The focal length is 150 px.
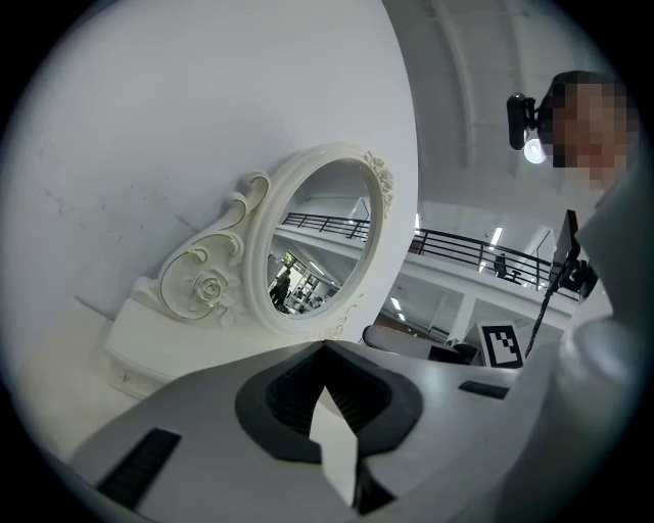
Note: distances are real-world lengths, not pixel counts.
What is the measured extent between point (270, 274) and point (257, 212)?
0.492ft

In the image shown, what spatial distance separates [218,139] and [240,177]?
9.1cm

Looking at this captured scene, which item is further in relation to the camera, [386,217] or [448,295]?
[448,295]

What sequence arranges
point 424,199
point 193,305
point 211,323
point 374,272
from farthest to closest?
point 424,199, point 374,272, point 211,323, point 193,305

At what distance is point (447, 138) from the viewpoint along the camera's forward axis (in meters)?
2.945

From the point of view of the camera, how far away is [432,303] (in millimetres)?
3605

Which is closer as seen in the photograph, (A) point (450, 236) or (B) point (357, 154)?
(B) point (357, 154)

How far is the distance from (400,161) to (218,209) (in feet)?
3.019

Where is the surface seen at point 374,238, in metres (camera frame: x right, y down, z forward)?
(0.212, -0.101, 0.669)

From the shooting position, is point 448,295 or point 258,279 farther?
point 448,295

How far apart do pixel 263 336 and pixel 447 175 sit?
5782mm

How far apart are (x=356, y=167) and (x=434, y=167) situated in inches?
205.94

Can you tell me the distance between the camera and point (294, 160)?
0.302 metres

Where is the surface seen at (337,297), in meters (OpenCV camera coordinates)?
(0.044, 0.150, 0.618)

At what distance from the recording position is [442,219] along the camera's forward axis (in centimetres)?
454.2

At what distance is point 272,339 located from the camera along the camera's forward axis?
1.290 feet

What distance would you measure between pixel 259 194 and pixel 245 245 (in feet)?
0.331

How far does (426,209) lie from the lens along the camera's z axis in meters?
4.781

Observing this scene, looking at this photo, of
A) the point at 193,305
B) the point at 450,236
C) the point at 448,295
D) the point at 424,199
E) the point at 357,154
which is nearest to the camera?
the point at 193,305

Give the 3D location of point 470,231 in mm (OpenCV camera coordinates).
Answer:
(4715, -978, 3957)

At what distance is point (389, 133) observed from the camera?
607mm

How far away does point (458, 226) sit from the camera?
13.774 ft

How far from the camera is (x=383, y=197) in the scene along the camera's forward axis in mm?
591
